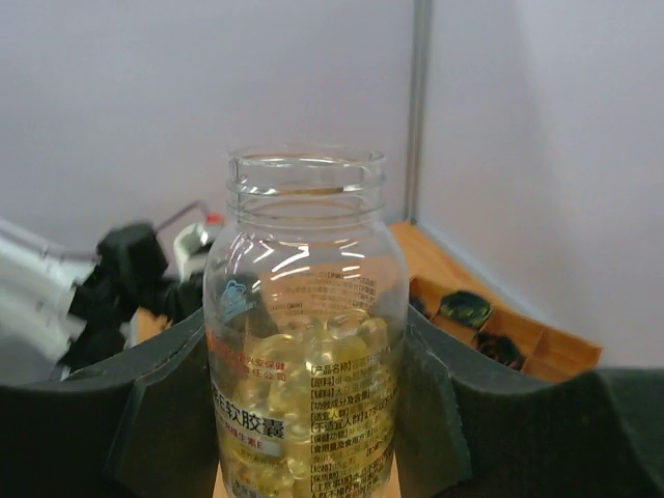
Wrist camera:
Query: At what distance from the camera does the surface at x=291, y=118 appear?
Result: approximately 34.8 in
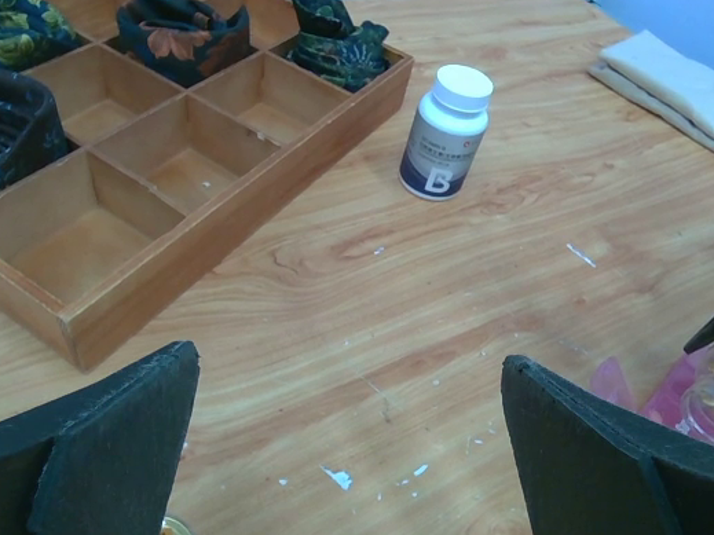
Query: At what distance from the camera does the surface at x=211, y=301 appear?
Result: approximately 12.5 in
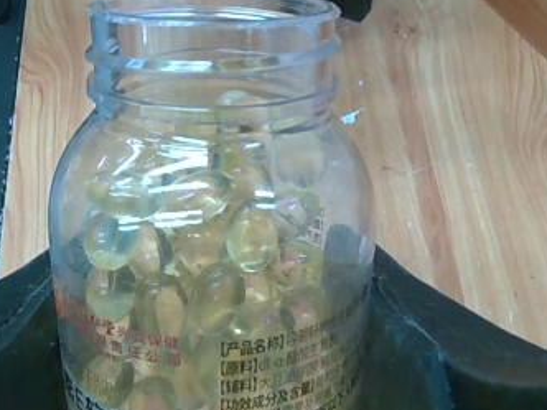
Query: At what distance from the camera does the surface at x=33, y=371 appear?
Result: approximately 3.8 in
